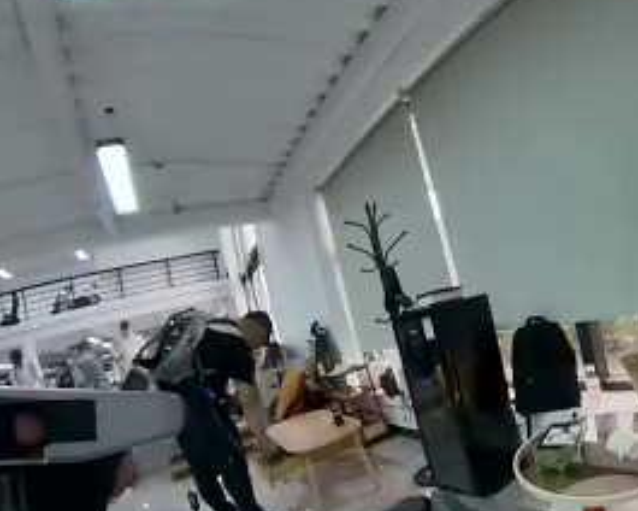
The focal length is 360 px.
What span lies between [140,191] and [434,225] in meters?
3.155

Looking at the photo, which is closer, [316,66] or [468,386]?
[468,386]

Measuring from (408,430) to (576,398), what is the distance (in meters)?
1.754

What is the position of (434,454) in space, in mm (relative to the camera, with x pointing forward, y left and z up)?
(1769, -607, -1115)

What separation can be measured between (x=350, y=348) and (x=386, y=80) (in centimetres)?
262.0

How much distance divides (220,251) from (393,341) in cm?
355.7

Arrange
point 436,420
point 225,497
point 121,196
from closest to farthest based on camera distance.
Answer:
point 436,420
point 225,497
point 121,196

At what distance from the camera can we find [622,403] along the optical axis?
119.5cm

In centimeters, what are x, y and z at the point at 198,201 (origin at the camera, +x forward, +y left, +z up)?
(469.1, 149.7, 68.0)

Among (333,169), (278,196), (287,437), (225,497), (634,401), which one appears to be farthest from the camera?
(278,196)

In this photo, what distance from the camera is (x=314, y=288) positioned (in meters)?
4.299

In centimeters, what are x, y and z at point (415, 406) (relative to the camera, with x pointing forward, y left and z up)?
(189.2, -52.1, -85.3)

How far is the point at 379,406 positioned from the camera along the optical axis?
3.189m

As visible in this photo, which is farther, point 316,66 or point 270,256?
point 270,256

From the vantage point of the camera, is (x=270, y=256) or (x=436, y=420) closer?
(x=436, y=420)

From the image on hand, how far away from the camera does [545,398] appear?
4.808ft

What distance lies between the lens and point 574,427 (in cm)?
106.0

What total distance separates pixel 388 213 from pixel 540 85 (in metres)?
1.627

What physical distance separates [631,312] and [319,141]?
2.998 metres

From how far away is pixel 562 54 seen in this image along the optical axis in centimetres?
148.1

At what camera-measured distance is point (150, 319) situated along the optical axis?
5268 mm

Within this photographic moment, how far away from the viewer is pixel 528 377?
156.6cm

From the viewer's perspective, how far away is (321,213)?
14.039 ft
